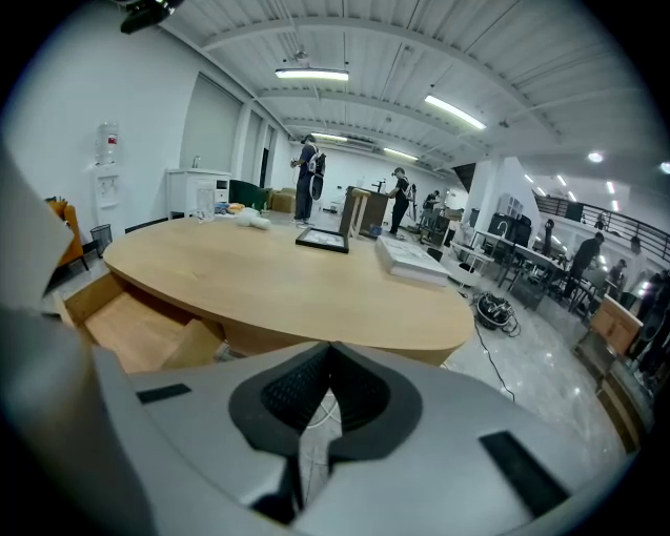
1. Can you measure pixel <303, 291> to pixel <251, 316> in cm?
9.0 cm
2. Report the depth value at pixel <475, 277>. Report lengths in cm.
157.7 cm
3. Need depth of pixel <330, 405> from the camera. Report lengths in cm.
44.2 cm
4. Find the real distance, not the image one, between pixel <403, 246> and pixel <351, 158>. Report lengths in cm.
538.1 cm
